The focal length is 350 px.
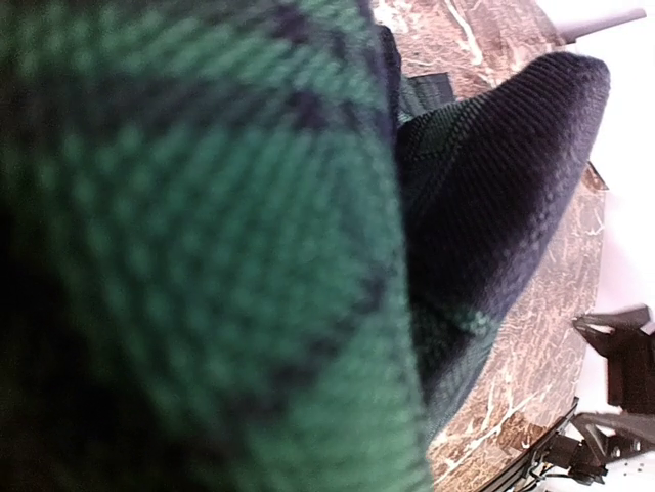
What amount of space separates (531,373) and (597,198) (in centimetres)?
40.3

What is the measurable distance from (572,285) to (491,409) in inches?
10.92

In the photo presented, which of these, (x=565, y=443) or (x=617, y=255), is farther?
(x=617, y=255)

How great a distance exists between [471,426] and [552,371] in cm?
25.5

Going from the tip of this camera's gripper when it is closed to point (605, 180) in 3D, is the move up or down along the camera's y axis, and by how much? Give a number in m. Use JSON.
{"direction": "up", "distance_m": 0.180}

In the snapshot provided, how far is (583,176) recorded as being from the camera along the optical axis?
0.47 m

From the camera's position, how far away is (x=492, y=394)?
0.33 m

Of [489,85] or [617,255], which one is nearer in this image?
[489,85]

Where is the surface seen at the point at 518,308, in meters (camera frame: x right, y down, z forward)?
(0.218, 0.066, 0.338)

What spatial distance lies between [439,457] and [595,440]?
14.8 cm

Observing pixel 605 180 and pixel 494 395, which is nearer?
pixel 494 395

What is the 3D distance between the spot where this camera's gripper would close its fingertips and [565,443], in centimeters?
68.1

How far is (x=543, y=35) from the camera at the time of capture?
0.37 meters

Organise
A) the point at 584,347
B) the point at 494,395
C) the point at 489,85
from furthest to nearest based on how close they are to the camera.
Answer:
the point at 584,347
the point at 494,395
the point at 489,85

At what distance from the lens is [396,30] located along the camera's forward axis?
0.691ft

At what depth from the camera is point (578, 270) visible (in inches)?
18.84

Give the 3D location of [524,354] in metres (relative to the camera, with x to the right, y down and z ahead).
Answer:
(0.252, 0.131, 0.366)

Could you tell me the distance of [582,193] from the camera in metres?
0.47

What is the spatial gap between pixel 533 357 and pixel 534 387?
0.07 m

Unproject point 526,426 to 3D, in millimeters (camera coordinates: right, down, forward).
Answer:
(316, 272, 420)

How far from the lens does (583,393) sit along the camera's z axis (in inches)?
25.11

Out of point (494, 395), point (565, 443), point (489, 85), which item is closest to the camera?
point (489, 85)

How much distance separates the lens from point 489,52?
280mm

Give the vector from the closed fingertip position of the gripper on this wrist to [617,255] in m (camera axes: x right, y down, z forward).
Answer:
(0.666, -0.035, 0.494)

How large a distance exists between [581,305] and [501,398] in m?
0.33

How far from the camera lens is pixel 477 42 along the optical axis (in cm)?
26.7
